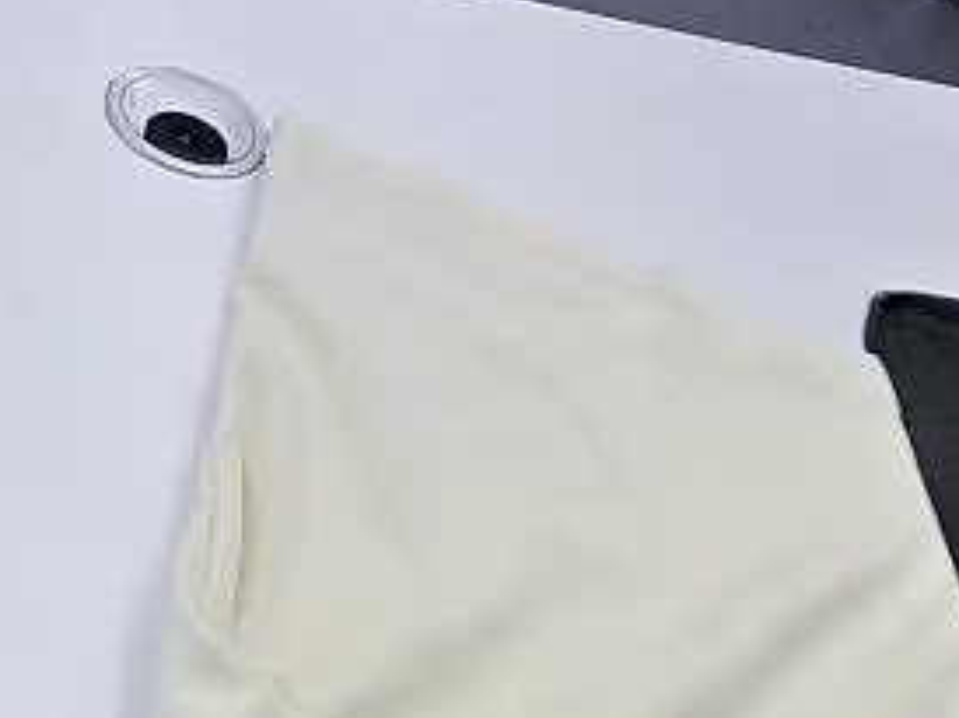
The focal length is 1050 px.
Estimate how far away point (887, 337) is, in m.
0.096
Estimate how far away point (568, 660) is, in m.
0.294
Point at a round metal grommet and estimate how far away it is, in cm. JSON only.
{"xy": [180, 120], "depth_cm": 39.4}
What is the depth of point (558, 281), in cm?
42.0
